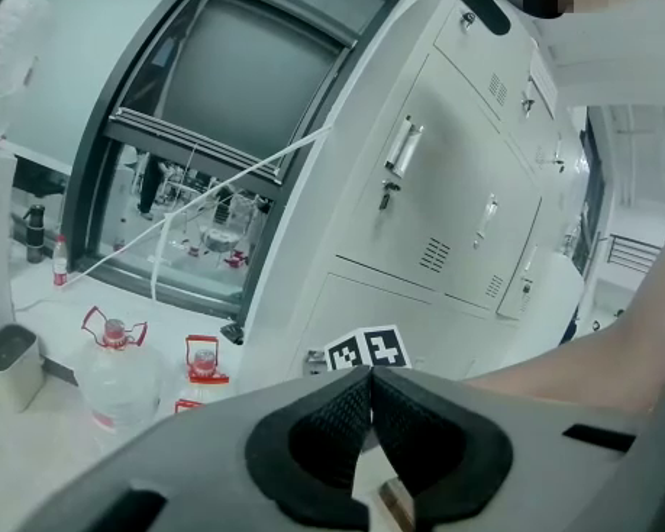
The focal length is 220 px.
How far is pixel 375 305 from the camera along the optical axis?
410 mm

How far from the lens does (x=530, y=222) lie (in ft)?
1.715

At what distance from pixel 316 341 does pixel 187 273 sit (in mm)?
1151

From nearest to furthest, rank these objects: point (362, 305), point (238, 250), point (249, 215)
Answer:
point (362, 305) → point (249, 215) → point (238, 250)

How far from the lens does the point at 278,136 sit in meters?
0.936

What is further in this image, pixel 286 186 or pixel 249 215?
pixel 249 215

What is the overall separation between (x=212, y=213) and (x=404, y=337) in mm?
1363

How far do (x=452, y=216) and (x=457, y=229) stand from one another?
3.5 centimetres

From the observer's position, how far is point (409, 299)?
1.424 feet

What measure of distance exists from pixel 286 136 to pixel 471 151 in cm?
84.9

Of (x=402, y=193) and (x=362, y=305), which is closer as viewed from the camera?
(x=402, y=193)

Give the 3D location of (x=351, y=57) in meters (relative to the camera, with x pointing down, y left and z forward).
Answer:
(-1.001, -0.053, 0.801)

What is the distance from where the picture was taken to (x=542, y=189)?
504 millimetres

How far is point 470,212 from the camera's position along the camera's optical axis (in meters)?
0.422

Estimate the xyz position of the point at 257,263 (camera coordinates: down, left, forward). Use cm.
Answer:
(-1.3, 35.8, 103.1)

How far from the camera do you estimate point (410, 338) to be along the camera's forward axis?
47.3 centimetres

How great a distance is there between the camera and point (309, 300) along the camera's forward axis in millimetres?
365

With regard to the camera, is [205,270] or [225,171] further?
[205,270]

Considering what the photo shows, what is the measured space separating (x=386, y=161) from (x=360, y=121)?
5.19 inches

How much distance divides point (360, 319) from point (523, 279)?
0.623 meters

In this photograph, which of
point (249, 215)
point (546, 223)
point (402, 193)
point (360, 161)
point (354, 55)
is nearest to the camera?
point (360, 161)

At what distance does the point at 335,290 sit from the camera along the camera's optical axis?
14.72 inches

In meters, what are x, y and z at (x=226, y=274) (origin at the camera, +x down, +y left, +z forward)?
(0.057, 0.673, 1.355)
